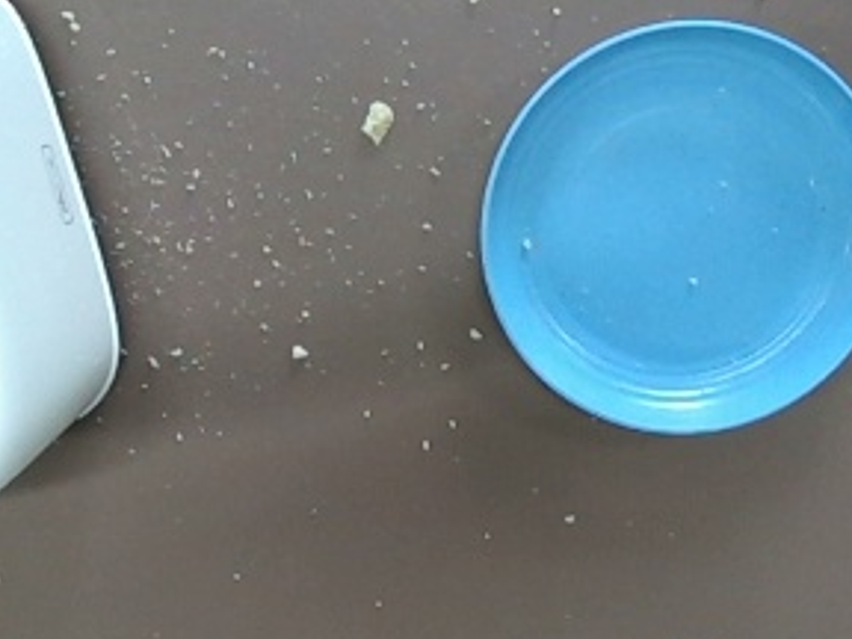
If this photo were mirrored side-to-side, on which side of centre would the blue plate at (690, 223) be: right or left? Left
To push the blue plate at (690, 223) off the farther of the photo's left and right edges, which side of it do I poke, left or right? Right
